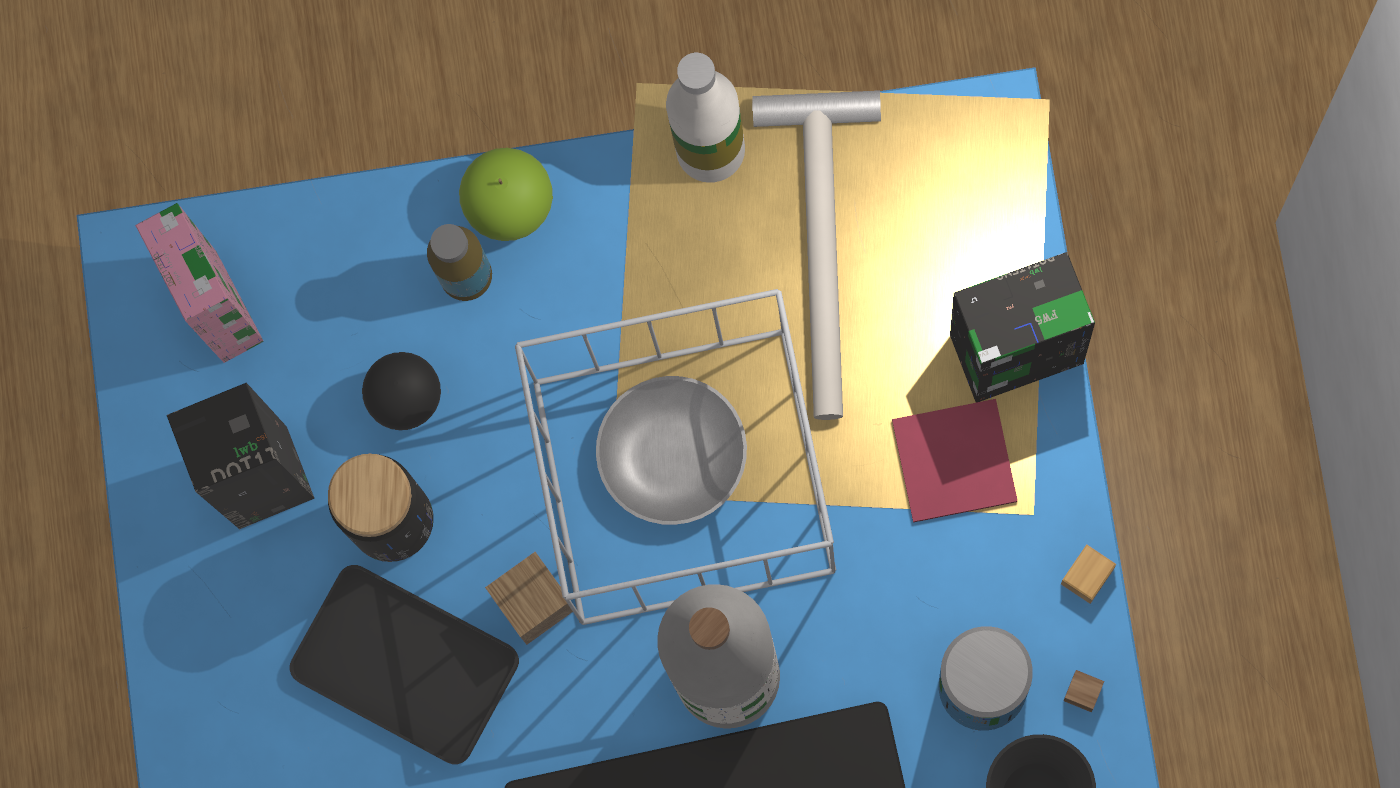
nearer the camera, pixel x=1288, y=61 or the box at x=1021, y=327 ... The box at x=1021, y=327.
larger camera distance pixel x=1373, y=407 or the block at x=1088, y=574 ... Pixel x=1373, y=407.
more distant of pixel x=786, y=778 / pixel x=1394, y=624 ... Pixel x=1394, y=624.
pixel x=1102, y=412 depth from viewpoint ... 360 cm.
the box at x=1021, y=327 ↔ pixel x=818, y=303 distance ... 22 cm.
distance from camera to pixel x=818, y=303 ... 284 cm.
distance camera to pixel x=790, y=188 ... 288 cm.
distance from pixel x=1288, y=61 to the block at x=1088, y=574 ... 108 cm.
